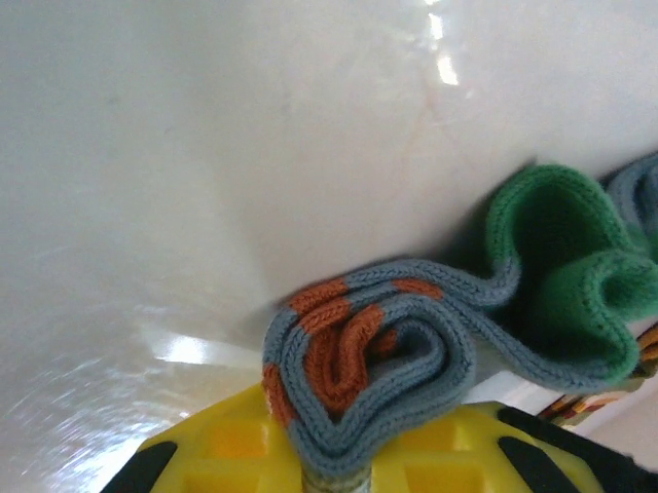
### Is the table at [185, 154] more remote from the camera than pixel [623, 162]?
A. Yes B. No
B

